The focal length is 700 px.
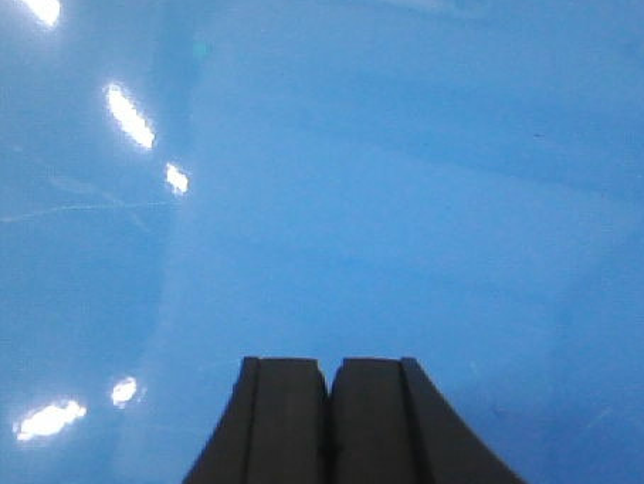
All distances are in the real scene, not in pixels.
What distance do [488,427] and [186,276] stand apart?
0.305 feet

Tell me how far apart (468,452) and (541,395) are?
0.382 feet

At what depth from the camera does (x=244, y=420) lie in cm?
9.4

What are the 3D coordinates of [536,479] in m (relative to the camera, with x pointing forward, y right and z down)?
(0.189, 0.057, 0.063)

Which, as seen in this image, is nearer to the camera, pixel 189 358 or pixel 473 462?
pixel 473 462

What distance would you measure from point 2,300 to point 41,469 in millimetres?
48

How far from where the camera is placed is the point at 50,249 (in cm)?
19.6

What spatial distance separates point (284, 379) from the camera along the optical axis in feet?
0.331

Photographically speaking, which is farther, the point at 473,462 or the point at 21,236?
the point at 21,236

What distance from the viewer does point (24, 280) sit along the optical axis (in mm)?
194

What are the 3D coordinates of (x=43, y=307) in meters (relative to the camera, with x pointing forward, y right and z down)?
(0.194, -0.076, 0.018)

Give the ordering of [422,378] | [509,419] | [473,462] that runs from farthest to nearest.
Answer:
[509,419]
[422,378]
[473,462]

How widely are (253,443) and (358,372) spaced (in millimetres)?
22

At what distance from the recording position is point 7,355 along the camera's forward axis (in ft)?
0.632

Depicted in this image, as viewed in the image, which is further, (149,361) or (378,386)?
(149,361)

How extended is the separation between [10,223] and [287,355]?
0.085 metres

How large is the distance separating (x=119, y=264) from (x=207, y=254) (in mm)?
24

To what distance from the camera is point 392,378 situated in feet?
0.337

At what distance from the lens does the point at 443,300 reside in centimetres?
20.0

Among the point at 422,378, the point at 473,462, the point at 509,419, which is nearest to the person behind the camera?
the point at 473,462

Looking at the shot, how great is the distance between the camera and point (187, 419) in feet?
0.662

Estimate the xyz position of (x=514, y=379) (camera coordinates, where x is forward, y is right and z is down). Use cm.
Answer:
(19.4, 5.3, 3.8)

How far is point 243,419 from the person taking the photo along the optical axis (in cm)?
9.5
